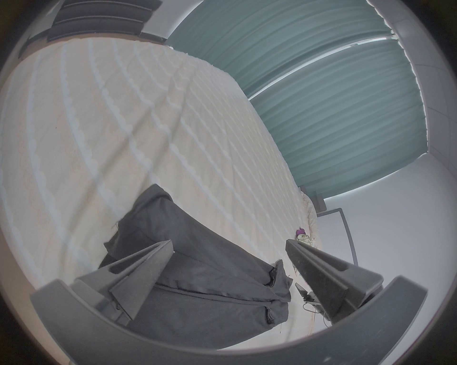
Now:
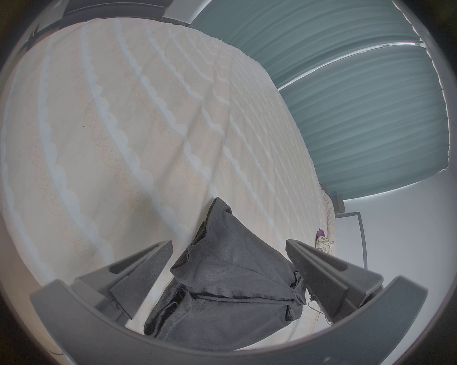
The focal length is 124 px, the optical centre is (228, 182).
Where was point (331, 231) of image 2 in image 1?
[314, 229]
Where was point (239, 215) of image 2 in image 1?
[183, 205]
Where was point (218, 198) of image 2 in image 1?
[155, 184]
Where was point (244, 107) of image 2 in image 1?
[200, 111]
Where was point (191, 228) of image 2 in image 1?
[129, 211]
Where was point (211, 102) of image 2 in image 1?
[162, 107]
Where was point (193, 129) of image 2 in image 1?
[140, 129]
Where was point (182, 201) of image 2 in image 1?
[123, 186]
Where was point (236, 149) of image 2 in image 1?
[184, 146]
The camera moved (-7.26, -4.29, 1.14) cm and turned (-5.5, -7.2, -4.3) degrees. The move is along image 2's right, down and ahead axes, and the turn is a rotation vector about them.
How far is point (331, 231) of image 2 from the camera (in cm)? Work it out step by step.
In image 1: (314, 229)
Lens distortion: too large to triangulate
Estimated depth ≈ 92.1 cm
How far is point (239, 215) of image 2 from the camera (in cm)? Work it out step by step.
In image 1: (183, 205)
Lens distortion: small
Without the rotation = (183, 205) rotated by (5.5, 7.2, 4.3) degrees = (199, 190)
Parallax in x = 199 - 239 = -40 px
Pixels from centre = 199 - 228 = -29 px
Depth = (focal length × move right - pixels from centre × move ahead) / parallax = (124 × (-7.26) - (-29) × 1.14) / (-40) = (-900.24 - (-33.06)) / (-40) = -867.18 / (-40) = 21.7 cm
